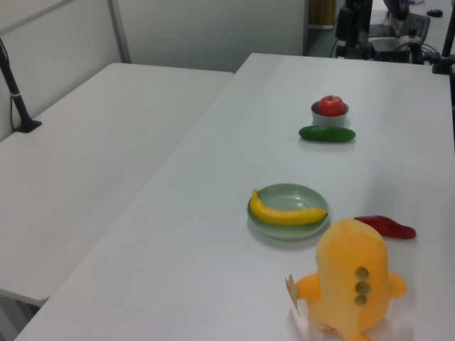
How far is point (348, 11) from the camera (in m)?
0.908
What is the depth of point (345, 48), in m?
0.962
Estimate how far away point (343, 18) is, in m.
0.916
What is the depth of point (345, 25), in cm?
91.8
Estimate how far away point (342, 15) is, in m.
0.915
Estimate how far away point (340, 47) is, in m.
0.959
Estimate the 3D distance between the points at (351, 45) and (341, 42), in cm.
10.4
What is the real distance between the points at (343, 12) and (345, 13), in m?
0.006
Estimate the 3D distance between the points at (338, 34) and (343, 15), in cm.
3.9
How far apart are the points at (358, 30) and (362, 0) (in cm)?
10.7
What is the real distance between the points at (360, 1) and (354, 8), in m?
0.019
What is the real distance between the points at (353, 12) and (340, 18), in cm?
3.8
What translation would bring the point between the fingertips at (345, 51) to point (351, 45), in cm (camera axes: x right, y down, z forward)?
2.2, -2.2, 3.1
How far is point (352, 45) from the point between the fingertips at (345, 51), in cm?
4.4
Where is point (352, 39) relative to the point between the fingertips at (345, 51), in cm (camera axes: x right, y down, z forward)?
2.2, -3.5, 2.3
